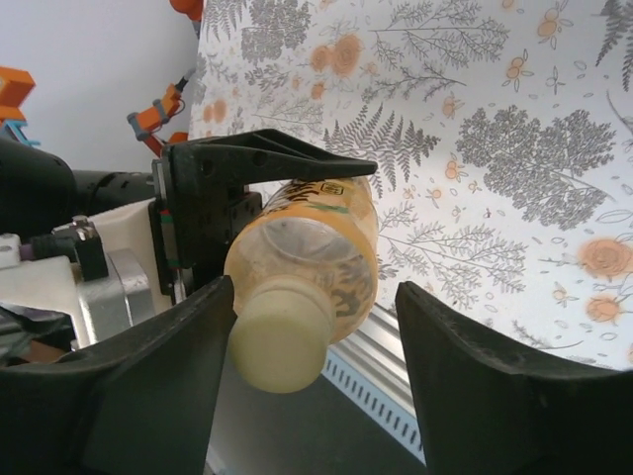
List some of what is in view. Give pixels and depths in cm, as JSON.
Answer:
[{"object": "amber bottle", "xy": [326, 237], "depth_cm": 14.3}]

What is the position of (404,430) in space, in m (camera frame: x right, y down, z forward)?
(0.094, 0.214, 0.424)

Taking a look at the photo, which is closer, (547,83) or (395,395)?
(547,83)

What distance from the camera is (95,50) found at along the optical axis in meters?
0.645

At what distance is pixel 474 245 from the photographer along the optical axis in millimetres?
355

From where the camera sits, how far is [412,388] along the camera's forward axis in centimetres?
12.3

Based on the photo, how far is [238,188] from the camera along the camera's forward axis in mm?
250

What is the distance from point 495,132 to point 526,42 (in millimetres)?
73

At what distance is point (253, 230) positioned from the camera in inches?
5.84

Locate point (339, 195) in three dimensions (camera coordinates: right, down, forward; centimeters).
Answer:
(1.0, -2.0, 19.1)

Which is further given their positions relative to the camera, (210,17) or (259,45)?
(210,17)

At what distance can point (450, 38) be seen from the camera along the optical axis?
0.358 meters

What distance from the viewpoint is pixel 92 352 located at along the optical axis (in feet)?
0.252

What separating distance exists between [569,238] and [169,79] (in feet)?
2.365

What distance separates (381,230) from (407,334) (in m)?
0.307

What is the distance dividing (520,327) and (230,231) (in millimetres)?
259

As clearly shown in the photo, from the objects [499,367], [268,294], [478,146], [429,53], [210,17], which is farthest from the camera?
[210,17]

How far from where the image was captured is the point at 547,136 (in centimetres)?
30.6
